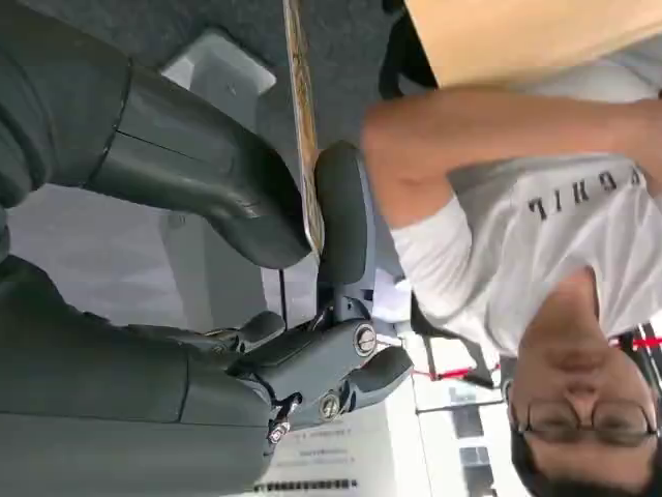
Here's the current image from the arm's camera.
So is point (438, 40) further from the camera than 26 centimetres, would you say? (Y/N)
Y

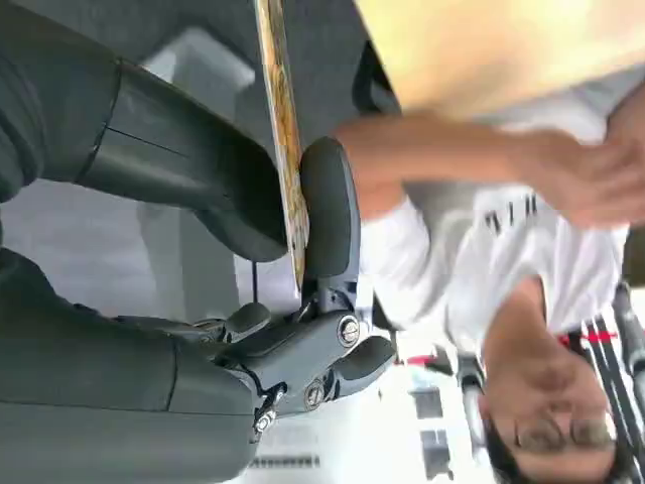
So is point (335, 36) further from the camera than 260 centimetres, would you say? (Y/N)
N

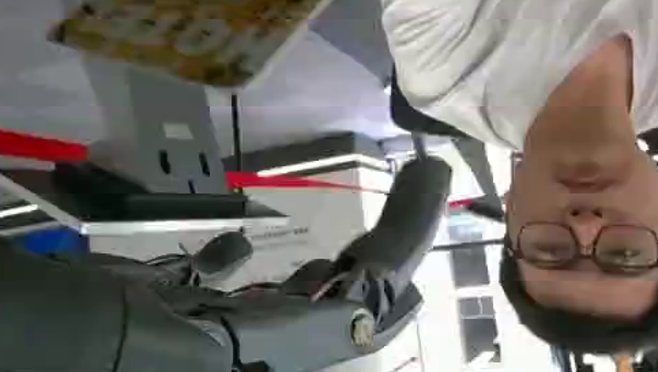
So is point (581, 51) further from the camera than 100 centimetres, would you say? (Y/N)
N

